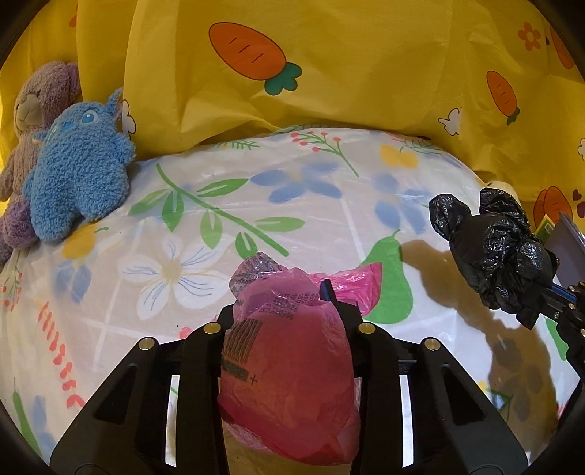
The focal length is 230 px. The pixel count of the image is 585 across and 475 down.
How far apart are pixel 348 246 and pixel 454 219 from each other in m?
0.09

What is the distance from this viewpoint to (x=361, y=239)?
19.2 cm

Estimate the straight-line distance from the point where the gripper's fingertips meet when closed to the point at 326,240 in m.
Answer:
0.07

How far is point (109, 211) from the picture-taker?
20.5 centimetres

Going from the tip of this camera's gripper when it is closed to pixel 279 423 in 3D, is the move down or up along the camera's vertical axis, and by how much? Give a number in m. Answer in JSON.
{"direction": "down", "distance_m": 0.018}

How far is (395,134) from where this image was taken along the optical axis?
32.9 cm

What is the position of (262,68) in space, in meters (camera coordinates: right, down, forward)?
(-0.043, -0.256, 0.276)

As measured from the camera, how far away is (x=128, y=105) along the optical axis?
201 millimetres

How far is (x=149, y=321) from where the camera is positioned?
130 millimetres

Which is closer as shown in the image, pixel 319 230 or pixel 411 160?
pixel 319 230

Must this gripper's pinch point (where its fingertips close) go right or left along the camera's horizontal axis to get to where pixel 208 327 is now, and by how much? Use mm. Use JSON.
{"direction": "left", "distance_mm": 31}

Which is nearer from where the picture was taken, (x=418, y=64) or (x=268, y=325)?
(x=268, y=325)

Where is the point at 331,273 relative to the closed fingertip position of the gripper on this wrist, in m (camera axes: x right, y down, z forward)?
(0.032, -0.004, 0.037)

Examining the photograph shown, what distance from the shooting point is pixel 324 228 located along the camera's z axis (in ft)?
0.66

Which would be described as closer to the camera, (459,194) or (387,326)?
(387,326)

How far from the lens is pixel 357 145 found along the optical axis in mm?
295

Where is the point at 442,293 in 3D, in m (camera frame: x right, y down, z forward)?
(0.127, 0.051, 0.148)

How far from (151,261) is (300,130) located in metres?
0.28

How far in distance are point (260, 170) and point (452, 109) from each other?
32.3 cm

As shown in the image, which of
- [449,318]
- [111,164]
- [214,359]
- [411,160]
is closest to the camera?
[214,359]

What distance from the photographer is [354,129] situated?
1.078 feet

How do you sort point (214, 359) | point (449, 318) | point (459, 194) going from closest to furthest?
point (214, 359), point (449, 318), point (459, 194)

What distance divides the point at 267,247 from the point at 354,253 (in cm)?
7.3

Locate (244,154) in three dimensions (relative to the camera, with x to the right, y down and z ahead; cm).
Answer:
(-6.1, -10.5, 28.1)

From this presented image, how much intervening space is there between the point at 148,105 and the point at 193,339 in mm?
279

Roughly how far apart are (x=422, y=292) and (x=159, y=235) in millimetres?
238

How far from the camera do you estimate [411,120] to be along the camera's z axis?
0.961ft
